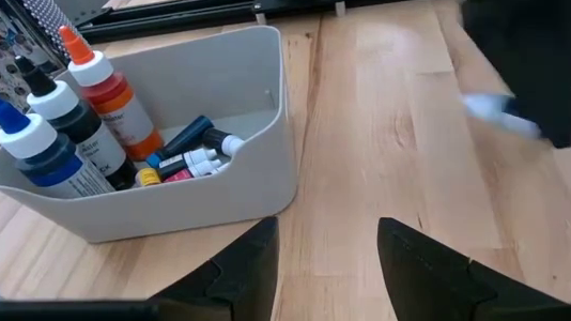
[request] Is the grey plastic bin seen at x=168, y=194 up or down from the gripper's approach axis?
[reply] down
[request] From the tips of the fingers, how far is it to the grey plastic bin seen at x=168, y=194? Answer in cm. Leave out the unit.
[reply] 14.6
